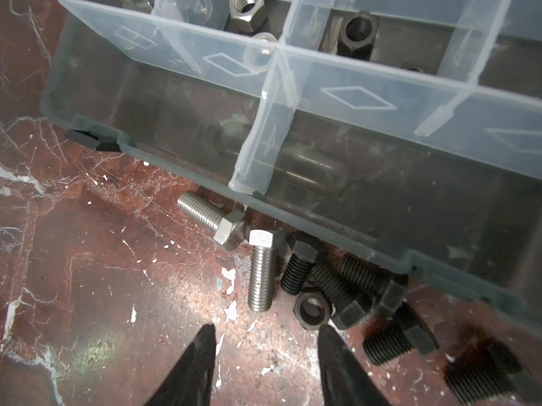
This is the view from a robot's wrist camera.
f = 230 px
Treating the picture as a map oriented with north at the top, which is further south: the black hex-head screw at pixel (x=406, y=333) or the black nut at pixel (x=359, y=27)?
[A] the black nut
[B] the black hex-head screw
[B] the black hex-head screw
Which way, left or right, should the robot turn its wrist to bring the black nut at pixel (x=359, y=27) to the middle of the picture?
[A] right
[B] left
[A] right
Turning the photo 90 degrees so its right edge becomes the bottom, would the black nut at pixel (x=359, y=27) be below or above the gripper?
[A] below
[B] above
[A] below
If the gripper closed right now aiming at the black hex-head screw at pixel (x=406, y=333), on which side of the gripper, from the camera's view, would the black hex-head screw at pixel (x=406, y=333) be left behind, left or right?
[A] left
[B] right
[B] right
